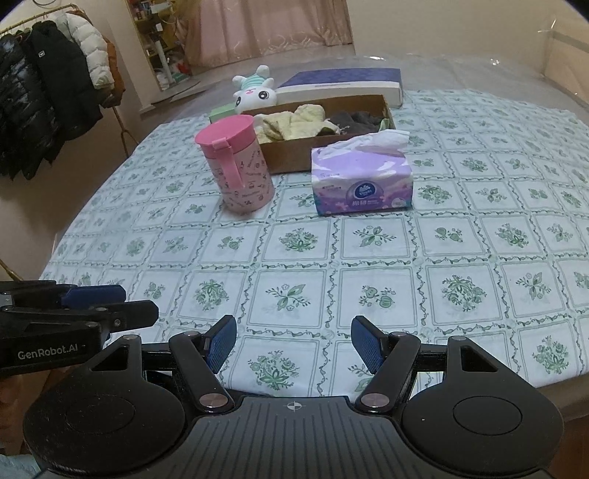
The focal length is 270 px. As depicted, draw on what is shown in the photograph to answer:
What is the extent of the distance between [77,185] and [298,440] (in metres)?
1.69

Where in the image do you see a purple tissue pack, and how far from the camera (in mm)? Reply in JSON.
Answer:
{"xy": [363, 184], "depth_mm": 340}

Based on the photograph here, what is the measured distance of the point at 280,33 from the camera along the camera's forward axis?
1.66 metres

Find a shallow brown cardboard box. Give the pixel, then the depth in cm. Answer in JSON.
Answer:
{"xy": [290, 158], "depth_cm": 45.6}

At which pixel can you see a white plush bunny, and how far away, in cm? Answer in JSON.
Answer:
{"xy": [254, 92], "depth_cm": 63.7}

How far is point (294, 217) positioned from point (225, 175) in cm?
11.7

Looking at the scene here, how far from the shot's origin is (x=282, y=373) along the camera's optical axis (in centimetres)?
25.4

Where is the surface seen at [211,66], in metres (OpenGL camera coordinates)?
(-0.718, 1.658, -1.932)

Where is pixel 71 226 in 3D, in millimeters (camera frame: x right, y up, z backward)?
(-607, 79, -574)

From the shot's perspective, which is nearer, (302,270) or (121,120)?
(302,270)

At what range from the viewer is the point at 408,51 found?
3.534 ft

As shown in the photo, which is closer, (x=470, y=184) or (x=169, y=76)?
(x=470, y=184)

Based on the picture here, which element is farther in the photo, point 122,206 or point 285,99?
point 285,99

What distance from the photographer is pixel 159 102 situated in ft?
4.95

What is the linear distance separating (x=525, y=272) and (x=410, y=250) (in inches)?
6.23

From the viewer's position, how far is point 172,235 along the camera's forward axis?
0.44 m

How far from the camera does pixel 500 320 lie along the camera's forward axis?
226mm

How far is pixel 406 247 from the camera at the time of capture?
0.32 metres

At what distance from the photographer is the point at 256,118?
0.53 metres

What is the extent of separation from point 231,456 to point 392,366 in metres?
0.05

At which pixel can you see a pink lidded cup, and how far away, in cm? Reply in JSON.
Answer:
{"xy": [237, 168], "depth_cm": 37.2}
